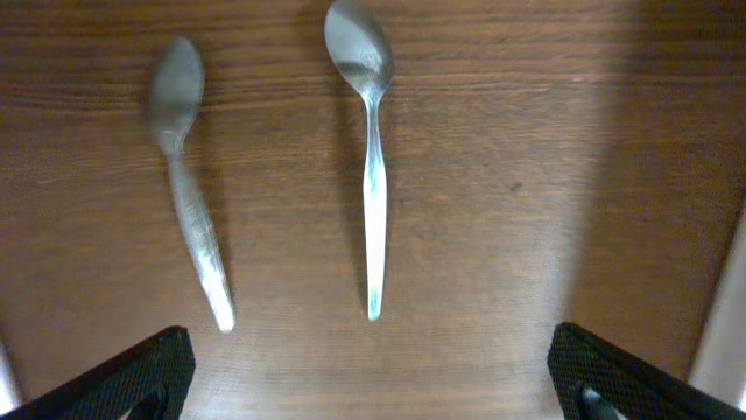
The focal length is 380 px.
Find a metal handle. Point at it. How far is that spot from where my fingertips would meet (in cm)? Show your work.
Where the fingertips would meet: at (371, 345), depth ≈ 9.5 cm
Metal handle: at (195, 222), depth ≈ 16.9 cm
Ahead = object depth − fingertip depth = 16.9 − 9.5 = 7.4 cm
Right of the fingertips ≈ -8.0 cm
Down from the fingertips ≈ -2.9 cm
Straight-line distance = √(ahead² + right² + down²) = √(7.4² + (-8.0)² + (-2.9)²) = 11.3 cm
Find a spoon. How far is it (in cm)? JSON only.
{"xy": [358, 47], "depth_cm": 15.2}
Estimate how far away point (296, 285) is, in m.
0.178
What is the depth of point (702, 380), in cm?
18.5
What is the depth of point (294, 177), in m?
0.167
